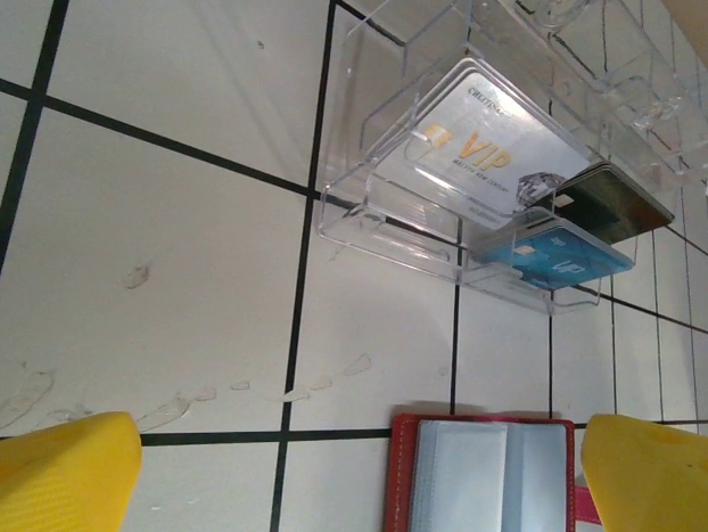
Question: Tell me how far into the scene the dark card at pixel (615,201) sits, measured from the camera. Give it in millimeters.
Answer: I'd say 230 mm.

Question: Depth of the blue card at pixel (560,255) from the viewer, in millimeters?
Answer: Looks like 247 mm.

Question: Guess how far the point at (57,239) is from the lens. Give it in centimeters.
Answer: 13.5 cm, roughly.

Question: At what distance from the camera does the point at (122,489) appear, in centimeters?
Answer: 8.8 cm from the camera.

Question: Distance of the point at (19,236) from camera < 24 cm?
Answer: yes

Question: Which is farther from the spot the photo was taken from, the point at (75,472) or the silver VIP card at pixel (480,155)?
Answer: It's the silver VIP card at pixel (480,155).

